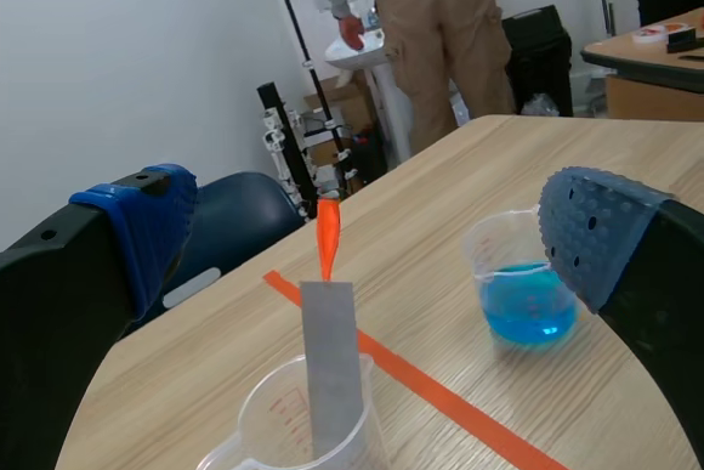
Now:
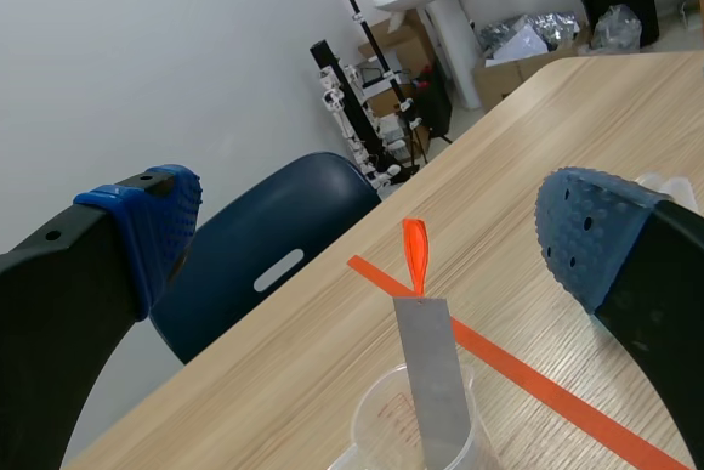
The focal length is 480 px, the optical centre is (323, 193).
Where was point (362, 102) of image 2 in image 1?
[302, 148]
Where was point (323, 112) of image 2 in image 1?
[262, 152]
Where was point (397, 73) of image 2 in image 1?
[339, 127]
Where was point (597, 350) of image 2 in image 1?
[495, 363]
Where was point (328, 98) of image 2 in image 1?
[268, 138]
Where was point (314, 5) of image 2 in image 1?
[268, 50]
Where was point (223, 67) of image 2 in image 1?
[167, 90]
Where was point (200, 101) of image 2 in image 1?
[138, 118]
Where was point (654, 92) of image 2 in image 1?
[564, 148]
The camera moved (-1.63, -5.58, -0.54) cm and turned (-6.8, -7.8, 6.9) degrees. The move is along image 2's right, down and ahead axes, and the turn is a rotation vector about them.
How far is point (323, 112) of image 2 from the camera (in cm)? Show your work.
Match in image 1: (262, 152)
Lens distortion: small
With the camera's turn undone = (262, 152) rotated by (6.8, 7.8, -6.9) degrees = (319, 98)
Shift in y = 98 - 112 = -14 px
Pixels from centre = 98 - 193 = -95 px
Depth = (focal length * move down - pixels from centre * move ahead) / shift = (480 * (-5.58) - (-95) * (-0.54)) / (-14) = (-2678.4 - 51.3) / (-14) = -2729.7 / (-14) = 195.0 cm
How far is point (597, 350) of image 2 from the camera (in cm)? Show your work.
Match in image 1: (495, 363)
Lens distortion: small
With the camera's turn undone = (495, 363) rotated by (6.8, 7.8, -6.9) degrees = (583, 284)
Shift in y = 284 - 350 = -66 px
Pixels from centre = 284 - 193 = 91 px
Depth = (focal length * move down - pixels from centre * move ahead) / shift = (480 * (-5.58) - 91 * (-0.54)) / (-66) = (-2678.4 - (-49.14)) / (-66) = -2629.26 / (-66) = 39.8 cm
